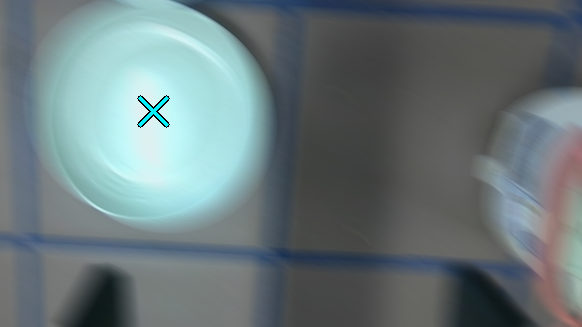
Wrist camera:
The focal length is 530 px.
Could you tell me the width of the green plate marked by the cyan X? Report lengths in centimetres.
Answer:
20.6 centimetres
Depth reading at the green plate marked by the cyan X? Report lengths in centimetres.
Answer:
48.7 centimetres
